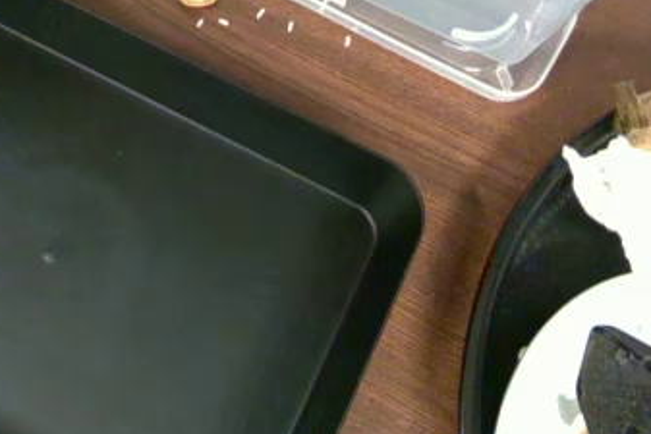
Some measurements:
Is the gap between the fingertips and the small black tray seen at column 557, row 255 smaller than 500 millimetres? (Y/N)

Y

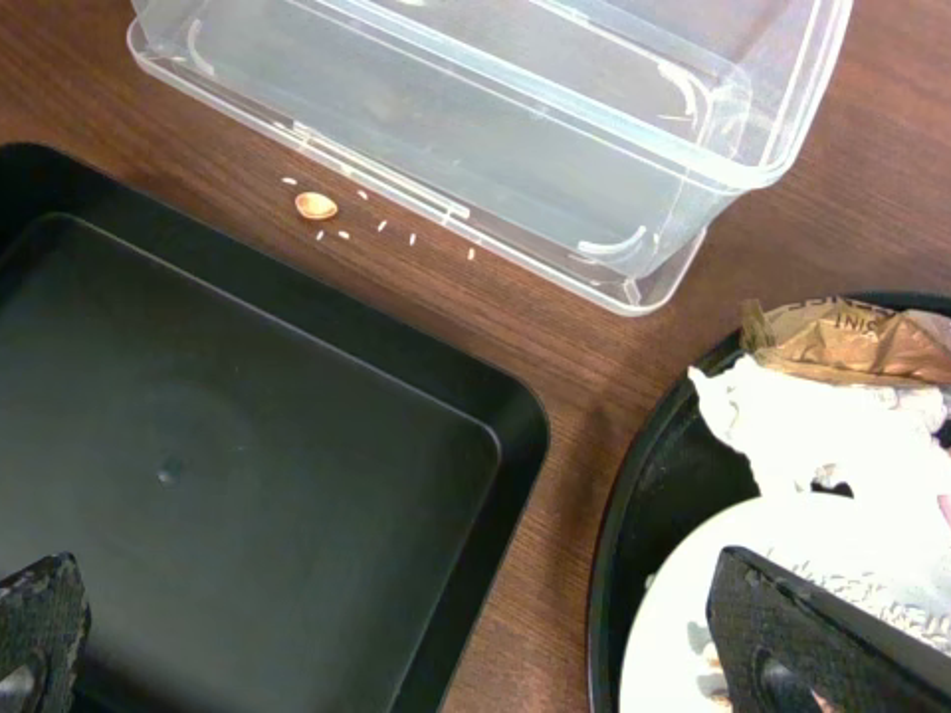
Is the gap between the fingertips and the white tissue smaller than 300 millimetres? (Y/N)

Y

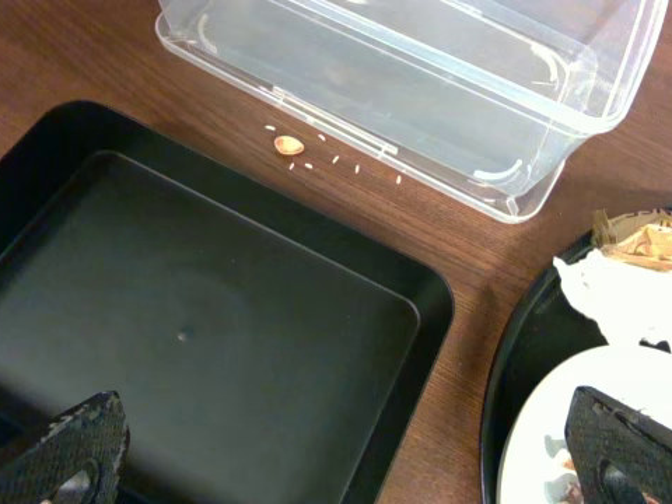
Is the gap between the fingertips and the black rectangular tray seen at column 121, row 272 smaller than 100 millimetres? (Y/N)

N

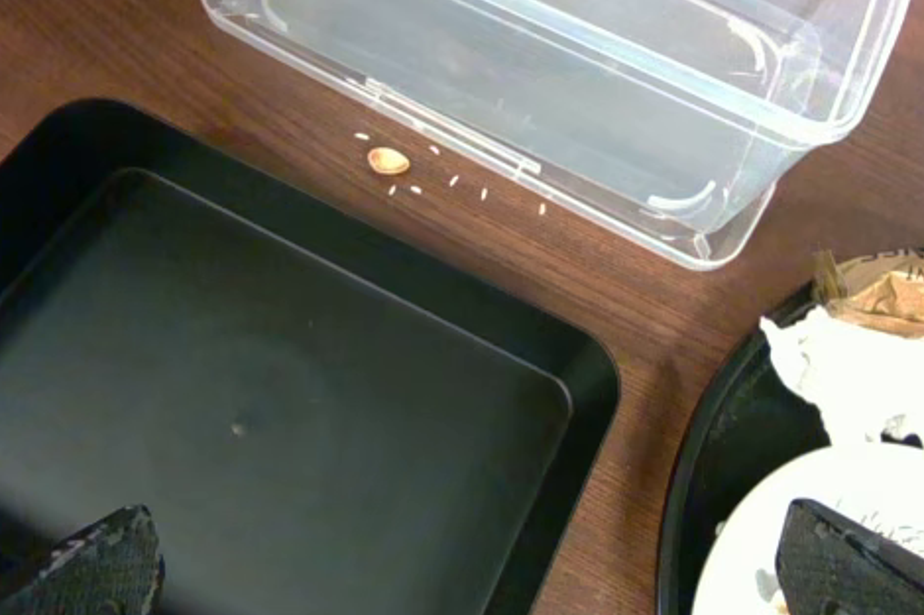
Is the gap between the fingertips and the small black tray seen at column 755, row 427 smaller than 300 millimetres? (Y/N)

Y

